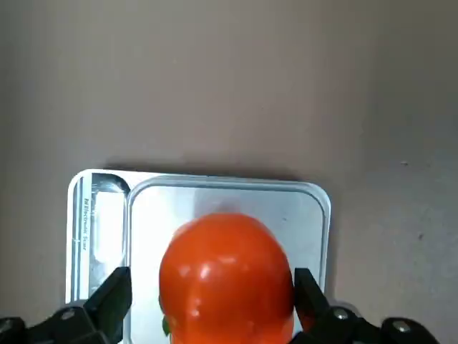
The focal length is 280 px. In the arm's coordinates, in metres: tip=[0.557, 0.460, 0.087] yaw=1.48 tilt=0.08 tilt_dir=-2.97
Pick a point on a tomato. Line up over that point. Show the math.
Tomato: at (225, 275)
Spot straight below the gripper: (214, 270)
Gap right in the image ≈ 0.007 m
Gap up in the image ≈ 0.010 m
Image right, in the arm's axes = (cos(yaw), sin(yaw)) = (cos(1.48), sin(1.48)) = (0.091, 0.996)
Image up, in the arm's axes = (-sin(yaw), cos(yaw)) = (-0.996, 0.091)
Move = gap right · image right + gap up · image up = 0.007 · (0.091, 0.996) + 0.010 · (-0.996, 0.091) = (-0.009, 0.008) m
Goal = tip + move = (0.557, 0.460) + (-0.009, 0.008) = (0.548, 0.468) m
Length of the move = √((-0.009)² + 0.008²) = 0.012 m
Already lined up (within 0.02 m)? 0.012 < 0.02, so yes
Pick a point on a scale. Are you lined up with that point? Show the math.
Scale: at (302, 215)
Spot straight below the gripper: (214, 270)
Gap right in the image ≈ 0.060 m
Gap up in the image ≈ 0.021 m
Image right, in the arm's axes = (cos(yaw), sin(yaw)) = (cos(1.48), sin(1.48)) = (0.091, 0.996)
Image up, in the arm's axes = (-sin(yaw), cos(yaw)) = (-0.996, 0.091)
Move = gap right · image right + gap up · image up = 0.060 · (0.091, 0.996) + 0.021 · (-0.996, 0.091) = (-0.015, 0.062) m
Goal = tip + move = (0.557, 0.460) + (-0.015, 0.062) = (0.542, 0.522) m
Length of the move = √((-0.015)² + 0.062²) = 0.064 m
Lined up (within 0.02 m)? 0.064 ≥ 0.02, so no
